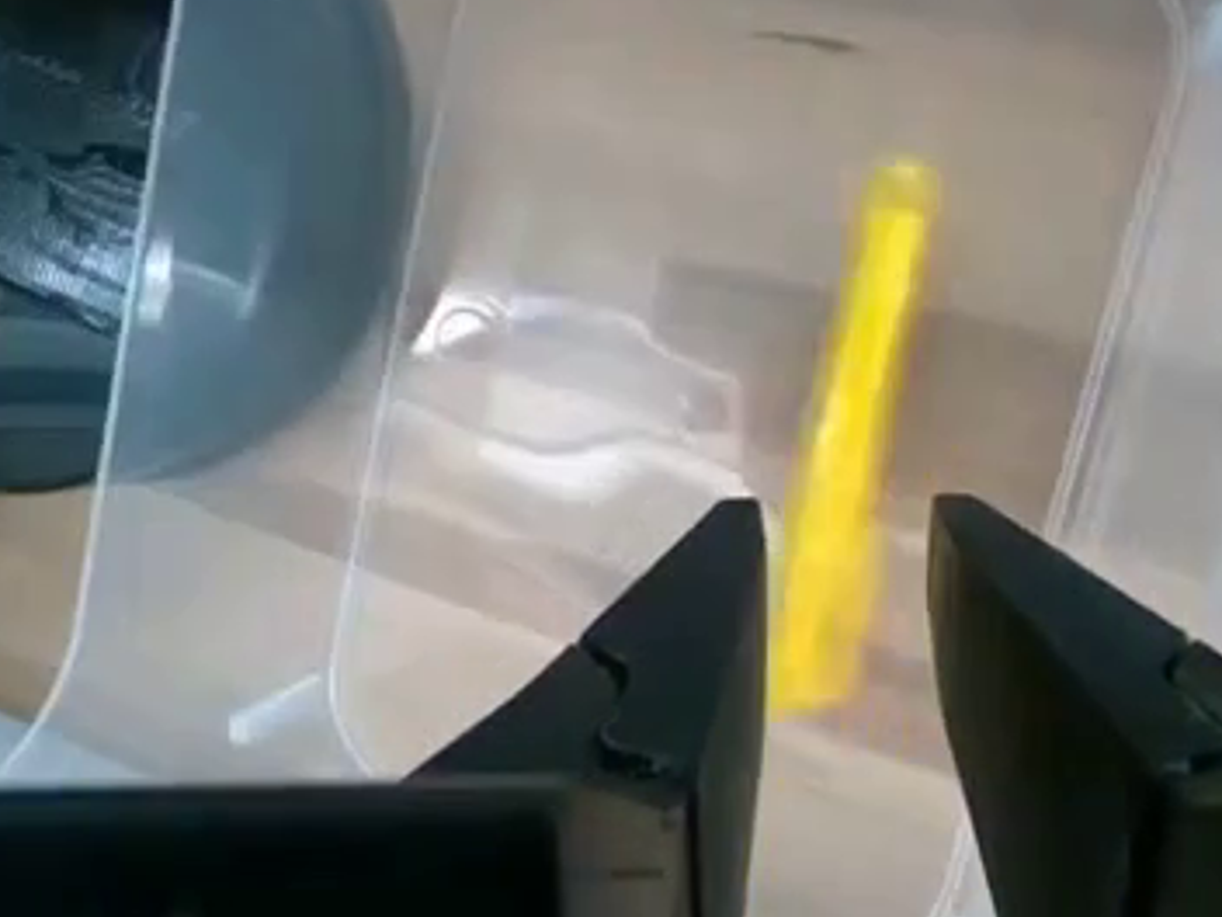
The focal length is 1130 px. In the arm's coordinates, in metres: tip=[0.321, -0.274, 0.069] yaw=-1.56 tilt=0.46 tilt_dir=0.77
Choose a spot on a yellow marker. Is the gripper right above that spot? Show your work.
Yellow marker: at (834, 560)
Going straight down, the gripper lands at: (964, 452)
Offset right in the image: about -0.020 m
Offset up in the image: about -0.018 m
Image right, in the arm's axes = (cos(yaw), sin(yaw)) = (cos(-1.56), sin(-1.56)) = (0.011, -1.000)
Image up, in the arm's axes = (-sin(yaw), cos(yaw)) = (1.000, 0.011)
Move = offset right * image right + offset up * image up = -0.020 * (0.011, -1.000) + (-0.018) * (1.000, 0.011) = (-0.018, 0.020) m
Target = tip + move = (0.321, -0.274) + (-0.018, 0.020) = (0.303, -0.254) m
Length of the move = sqrt((-0.018)^2 + 0.020^2) = 0.027 m
Lined up (within 0.02 m)? 0.027 >= 0.02, so no
